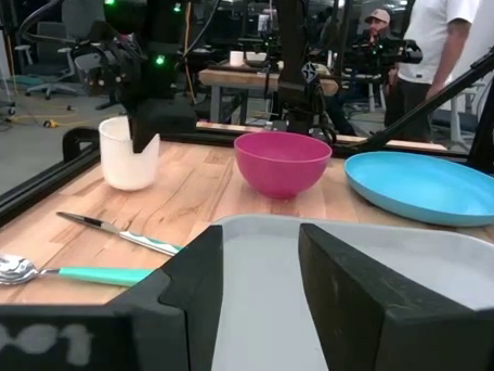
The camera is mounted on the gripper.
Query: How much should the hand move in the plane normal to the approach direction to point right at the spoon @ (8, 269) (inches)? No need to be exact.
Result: Depth aside, aligning with the spoon @ (8, 269) needs a move of 9 inches left and 5 inches down.
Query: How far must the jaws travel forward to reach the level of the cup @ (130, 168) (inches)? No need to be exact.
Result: Along the gripper's pointing direction, the cup @ (130, 168) lies ahead of the fingertips by 15 inches.
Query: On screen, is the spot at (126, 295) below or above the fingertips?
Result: In the photo, the spot at (126, 295) is below the fingertips.
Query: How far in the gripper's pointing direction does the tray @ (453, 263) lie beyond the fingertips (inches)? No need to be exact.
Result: Moving straight along its axis, the tool tip reaches the level of the tray @ (453, 263) after 10 inches.
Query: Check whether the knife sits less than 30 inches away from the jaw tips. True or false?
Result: True.
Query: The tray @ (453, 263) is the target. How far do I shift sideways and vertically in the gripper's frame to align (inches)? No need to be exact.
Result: The in-plane displacement from the gripper axis to the tray @ (453, 263) amounts to 10 inches right and 7 inches down.
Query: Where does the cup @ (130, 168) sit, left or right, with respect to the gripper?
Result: To grasp the cup @ (130, 168), the jaws have to slide left.
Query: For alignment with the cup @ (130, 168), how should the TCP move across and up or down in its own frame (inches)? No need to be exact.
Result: The alignment correction needed for the cup @ (130, 168) in gripper coordinates is 6 inches left and 4 inches down.
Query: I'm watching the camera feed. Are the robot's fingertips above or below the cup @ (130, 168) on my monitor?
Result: In the picture, the robot's fingertips are below the cup @ (130, 168).
